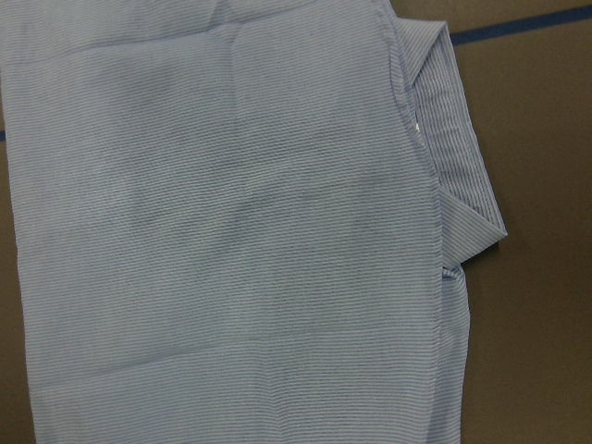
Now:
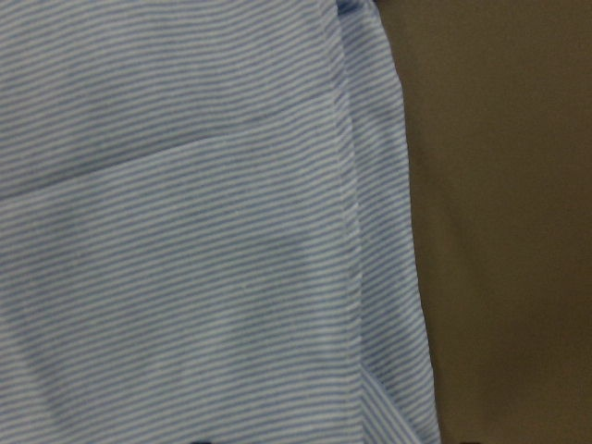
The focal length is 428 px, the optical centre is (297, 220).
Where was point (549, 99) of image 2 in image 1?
[554, 338]
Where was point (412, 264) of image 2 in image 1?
[456, 408]
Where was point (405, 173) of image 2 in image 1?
[462, 361]
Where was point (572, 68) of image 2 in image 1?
[572, 323]
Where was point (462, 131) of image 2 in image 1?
[499, 345]
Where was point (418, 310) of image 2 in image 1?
[455, 431]
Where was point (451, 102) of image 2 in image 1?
[496, 328]
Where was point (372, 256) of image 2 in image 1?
[436, 400]
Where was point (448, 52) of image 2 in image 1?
[500, 301]
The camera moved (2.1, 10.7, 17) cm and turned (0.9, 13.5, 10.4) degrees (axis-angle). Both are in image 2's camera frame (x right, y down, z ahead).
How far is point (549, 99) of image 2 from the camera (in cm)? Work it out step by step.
Match in image 1: (554, 338)
Lens distortion: small
With the camera's turn undone = (554, 338) rotated by (-0.9, -13.5, -10.4) degrees = (448, 297)
Shift in y = 297 − 99 = 198 px
Pixels from centre = 297 − 220 = 77 px
Depth = (focal length × move down − pixels from centre × move ahead) / shift = (428 × 10.7 − 77 × 17) / 198 = (4579.6 − 1309) / 198 = 3270.6 / 198 = 16.5 cm
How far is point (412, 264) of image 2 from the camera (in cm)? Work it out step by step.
Match in image 1: (456, 408)
Lens distortion: small
With the camera's turn undone = (456, 408) rotated by (-0.9, -13.5, -10.4) degrees = (379, 382)
Shift in y = 382 − 264 = 118 px
Pixels from centre = 382 − 220 = 162 px
Depth = (focal length × move down − pixels from centre × move ahead) / shift = (428 × 10.7 − 162 × 17) / 118 = (4579.6 − 2754) / 118 = 1825.6 / 118 = 15.5 cm
